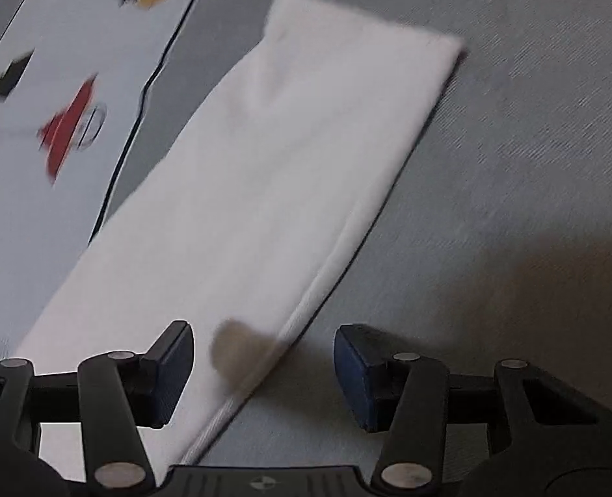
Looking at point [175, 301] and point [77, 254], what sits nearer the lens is point [175, 301].
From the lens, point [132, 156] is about 25.0 cm away.
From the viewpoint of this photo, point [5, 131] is 34.1 cm away.
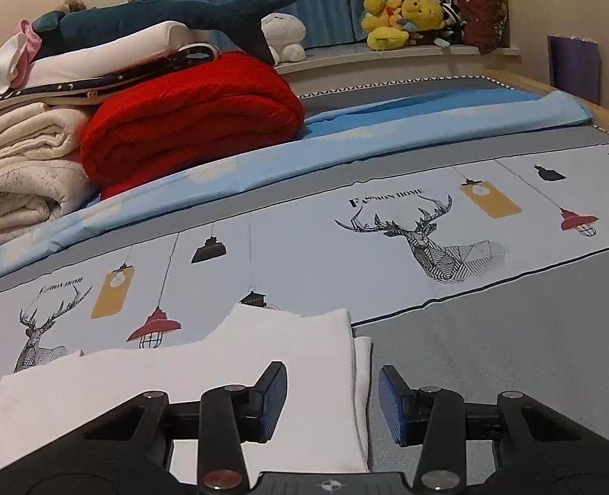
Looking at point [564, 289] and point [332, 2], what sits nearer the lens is point [564, 289].
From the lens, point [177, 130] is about 82.1 cm away.
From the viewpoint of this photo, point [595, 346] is 27.5 cm away.
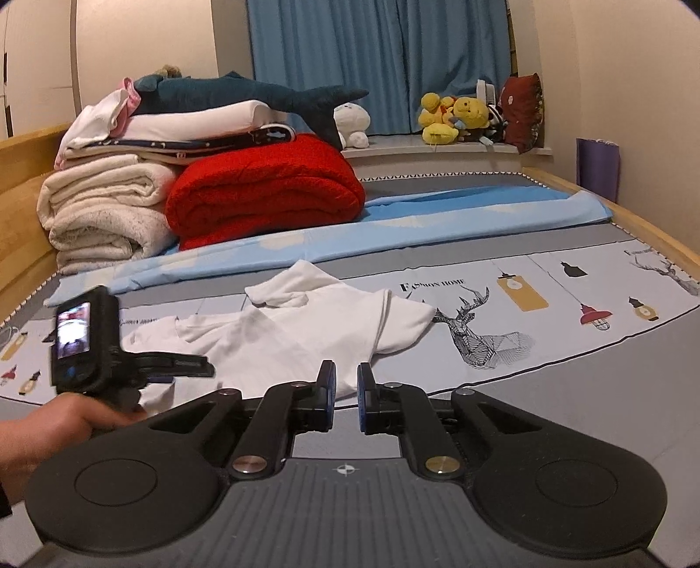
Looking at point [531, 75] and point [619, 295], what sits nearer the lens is point [619, 295].
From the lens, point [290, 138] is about 89.5 cm away.
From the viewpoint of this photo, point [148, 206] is 85.6 cm away.
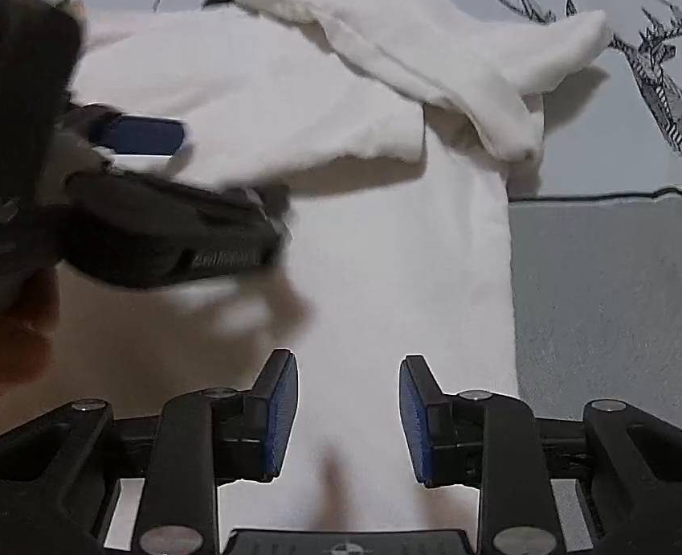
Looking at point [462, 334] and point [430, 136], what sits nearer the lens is point [462, 334].
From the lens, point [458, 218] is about 29.3 cm away.
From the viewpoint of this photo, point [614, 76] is 35.7 cm away.
